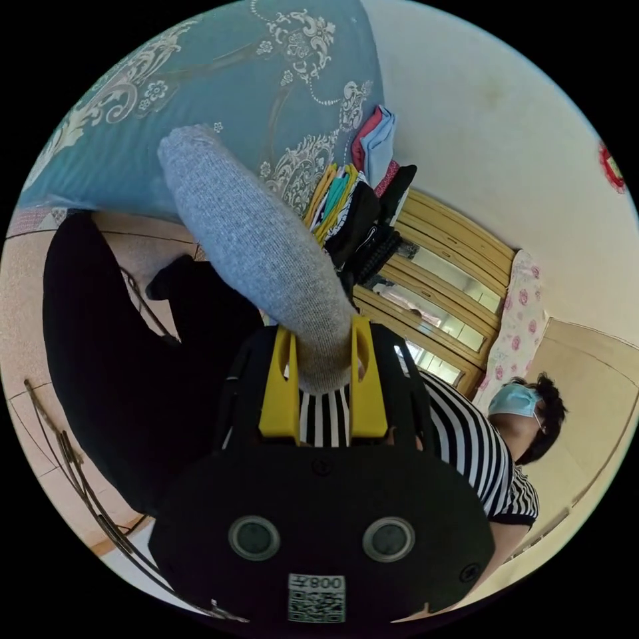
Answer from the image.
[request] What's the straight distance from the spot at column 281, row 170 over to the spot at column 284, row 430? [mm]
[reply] 499 millimetres
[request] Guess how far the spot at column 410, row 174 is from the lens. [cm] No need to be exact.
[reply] 79 centimetres
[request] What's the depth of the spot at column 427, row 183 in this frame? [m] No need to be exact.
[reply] 0.97 metres
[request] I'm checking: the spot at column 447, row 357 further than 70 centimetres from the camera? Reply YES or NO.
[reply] YES
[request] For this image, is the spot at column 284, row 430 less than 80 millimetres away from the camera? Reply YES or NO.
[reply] YES
